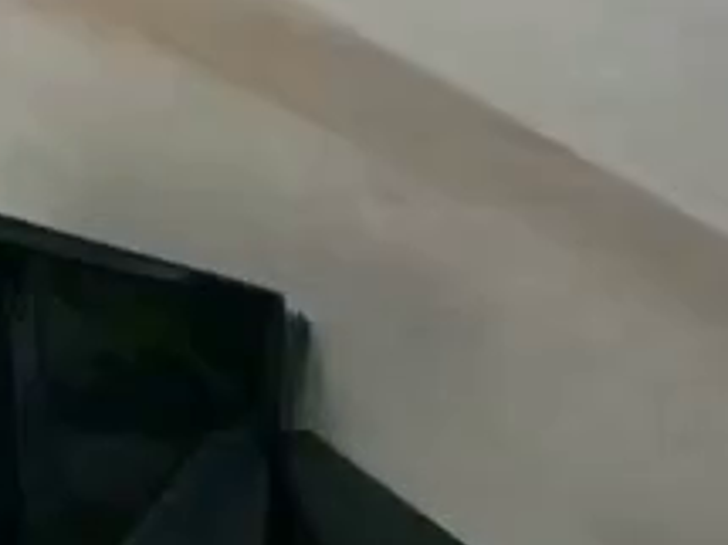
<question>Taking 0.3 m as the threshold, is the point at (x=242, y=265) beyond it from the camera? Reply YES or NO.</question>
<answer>NO</answer>
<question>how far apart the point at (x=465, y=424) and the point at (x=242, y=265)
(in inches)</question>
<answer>1.2 in</answer>
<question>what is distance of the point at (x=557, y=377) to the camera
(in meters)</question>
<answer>0.100 m</answer>
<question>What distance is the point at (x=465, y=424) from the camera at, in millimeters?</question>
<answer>106 mm</answer>
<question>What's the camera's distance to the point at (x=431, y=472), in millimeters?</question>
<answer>110 mm</answer>
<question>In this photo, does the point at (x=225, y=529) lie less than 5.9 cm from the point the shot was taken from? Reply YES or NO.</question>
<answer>NO</answer>
